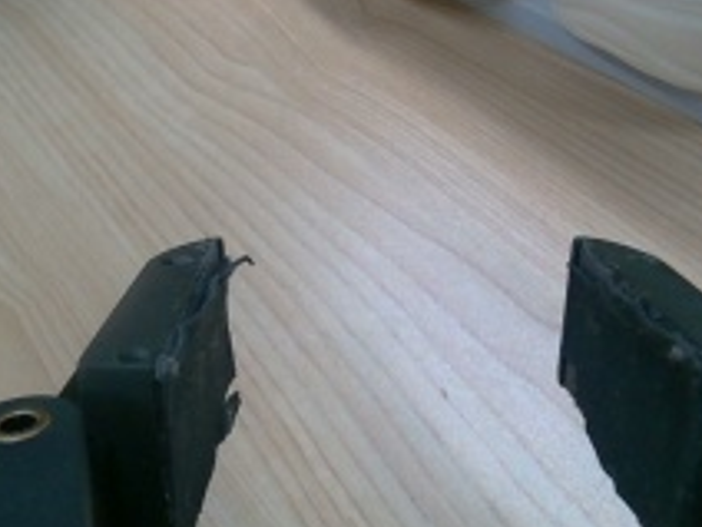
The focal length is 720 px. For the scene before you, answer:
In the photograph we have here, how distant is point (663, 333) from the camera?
0.077m

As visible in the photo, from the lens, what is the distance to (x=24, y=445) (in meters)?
0.065

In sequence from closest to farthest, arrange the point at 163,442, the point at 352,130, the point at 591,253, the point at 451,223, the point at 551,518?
1. the point at 163,442
2. the point at 591,253
3. the point at 551,518
4. the point at 451,223
5. the point at 352,130

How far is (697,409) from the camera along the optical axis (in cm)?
7.1

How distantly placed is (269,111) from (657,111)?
12.9 centimetres

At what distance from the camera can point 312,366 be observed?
20.3 centimetres

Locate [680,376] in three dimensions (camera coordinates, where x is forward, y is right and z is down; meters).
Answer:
(0.073, 0.033, 0.011)

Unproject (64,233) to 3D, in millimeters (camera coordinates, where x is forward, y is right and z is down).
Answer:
(251, -101, -11)

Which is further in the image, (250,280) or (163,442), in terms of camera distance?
(250,280)

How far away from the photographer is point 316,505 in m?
0.182

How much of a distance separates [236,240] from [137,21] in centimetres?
13.4

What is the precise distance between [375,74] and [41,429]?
0.210 m

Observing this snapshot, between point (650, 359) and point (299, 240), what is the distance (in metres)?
0.156

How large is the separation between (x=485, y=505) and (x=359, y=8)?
0.626 ft

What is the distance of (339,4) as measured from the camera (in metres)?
0.282

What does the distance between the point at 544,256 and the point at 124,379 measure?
0.155 metres

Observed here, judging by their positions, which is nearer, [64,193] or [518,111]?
[518,111]

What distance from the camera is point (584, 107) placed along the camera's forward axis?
0.229m

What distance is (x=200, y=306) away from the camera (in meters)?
0.084

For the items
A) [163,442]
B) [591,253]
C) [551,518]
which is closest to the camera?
[163,442]

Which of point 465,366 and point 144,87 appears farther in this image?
point 144,87

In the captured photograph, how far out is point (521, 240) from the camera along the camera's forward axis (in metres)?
0.209

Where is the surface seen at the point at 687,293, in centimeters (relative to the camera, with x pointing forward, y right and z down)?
(8.5, 3.9, 0.3)
